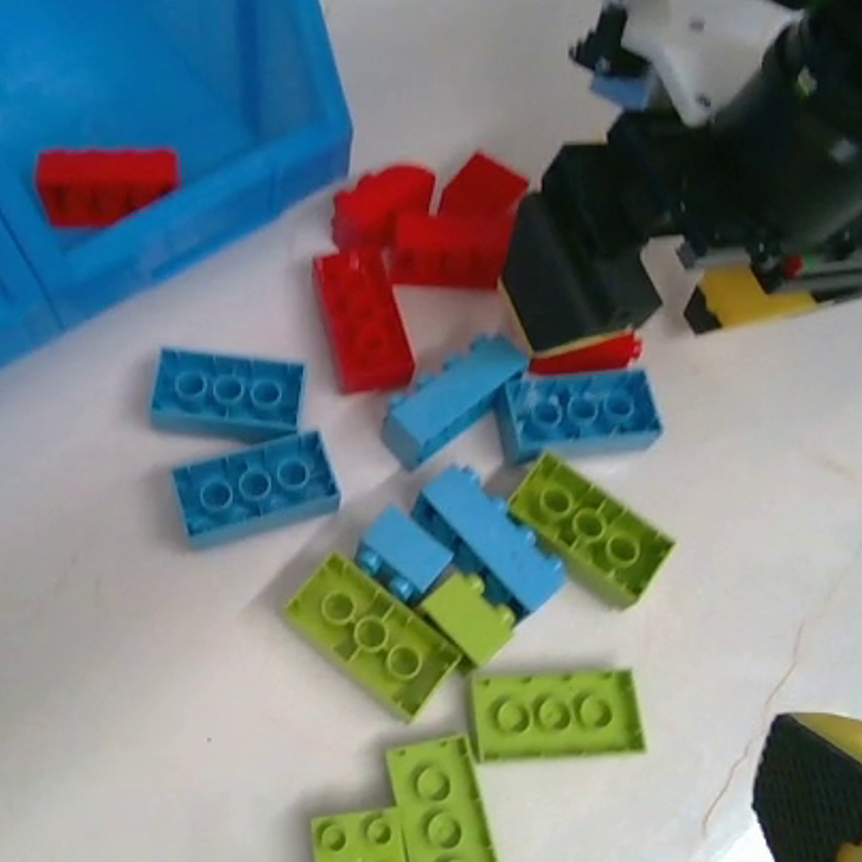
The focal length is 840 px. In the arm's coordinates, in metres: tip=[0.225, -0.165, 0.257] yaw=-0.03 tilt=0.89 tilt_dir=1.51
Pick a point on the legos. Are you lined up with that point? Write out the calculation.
Legos: at (254, 487)
Going straight down, the gripper lands at: (310, 819)
Error right in the picture ≈ -0.024 m
Error up in the picture ≈ 0.126 m
Picture right, in the arm's axes = (cos(yaw), sin(yaw)) = (cos(-0.03), sin(-0.03)) = (1.000, -0.030)
Picture up, in the arm's axes = (-sin(yaw), cos(yaw)) = (0.030, 1.000)
Move = error right × picture right + error up × picture up = -0.024 × (1.000, -0.030) + 0.126 × (0.030, 1.000) = (-0.020, 0.127) m
Target = tip + move = (0.225, -0.165) + (-0.020, 0.127) = (0.205, -0.038) m
Length of the move = √((-0.020)² + 0.127²) = 0.129 m
Lined up (within 0.02 m)? 0.129 ≥ 0.02, so no
